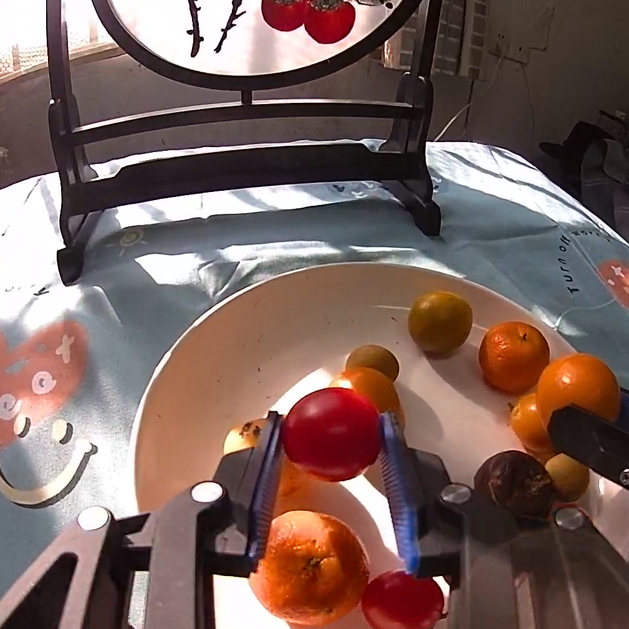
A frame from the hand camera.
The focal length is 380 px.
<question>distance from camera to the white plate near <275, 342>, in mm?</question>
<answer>225</answer>
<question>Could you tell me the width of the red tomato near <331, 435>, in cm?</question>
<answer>2.9</answer>
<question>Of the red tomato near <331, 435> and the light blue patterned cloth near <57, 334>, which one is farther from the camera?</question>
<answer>light blue patterned cloth</answer>
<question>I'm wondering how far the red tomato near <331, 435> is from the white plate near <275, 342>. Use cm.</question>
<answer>12.6</answer>
